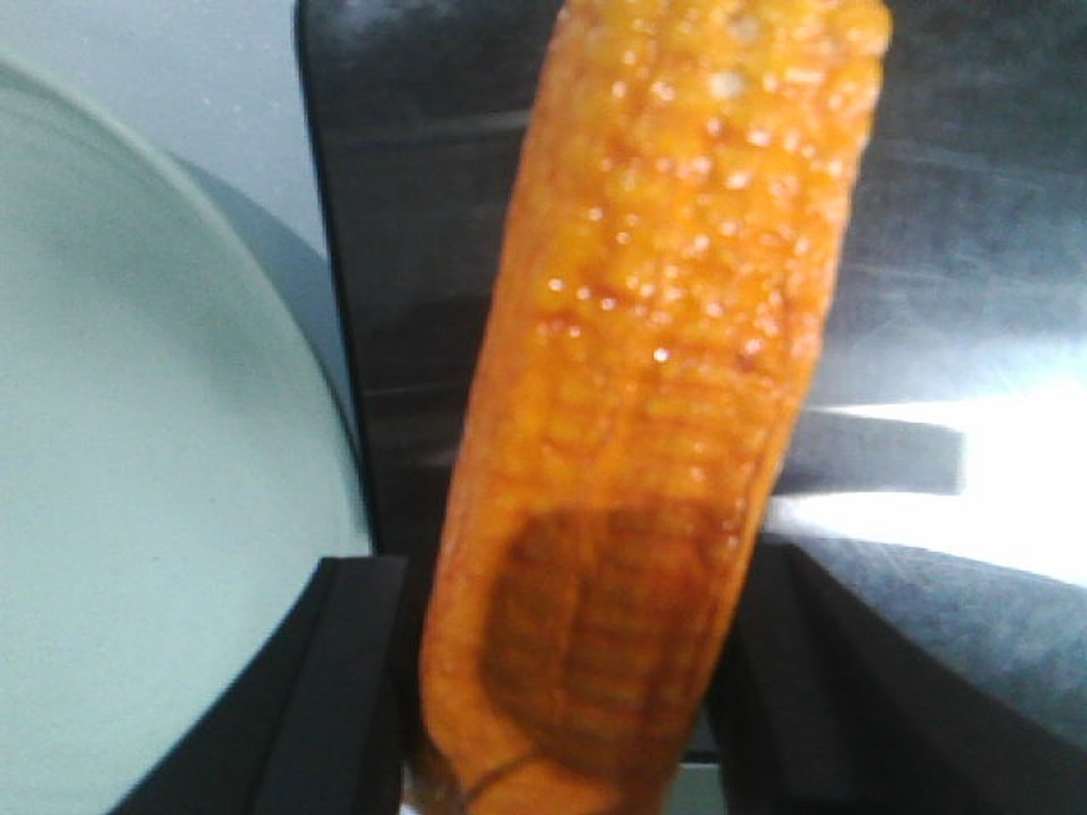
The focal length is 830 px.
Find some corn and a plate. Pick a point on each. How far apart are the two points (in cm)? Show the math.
Corn: pixel (697, 140), depth ≈ 8.1 cm
Plate: pixel (179, 484), depth ≈ 18.0 cm
Offset across the image ≈ 10.3 cm
Depth offset = 18.0 - 8.1 = 9.9 cm
Straight-line distance = √(offset across the image² + depth offset²) = √(10.3² + 9.9²) = 14.3 cm
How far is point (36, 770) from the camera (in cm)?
20.0
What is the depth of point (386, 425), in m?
0.138
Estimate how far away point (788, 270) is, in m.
0.085
